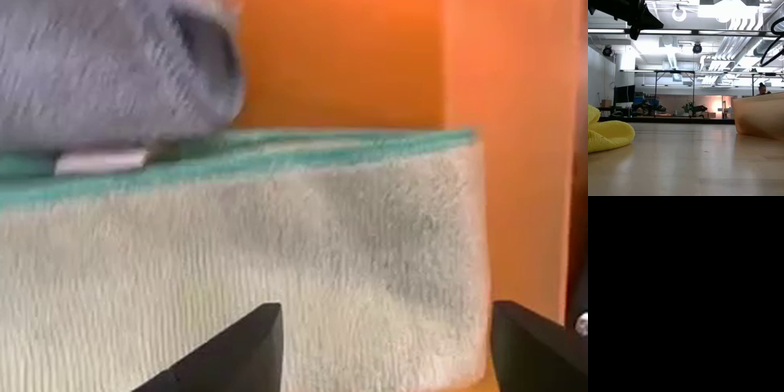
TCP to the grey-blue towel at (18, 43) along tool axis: 4.2 cm
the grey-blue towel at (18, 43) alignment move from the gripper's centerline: left by 9.2 cm; up by 5.6 cm
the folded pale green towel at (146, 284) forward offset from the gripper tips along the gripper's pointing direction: 3.6 cm
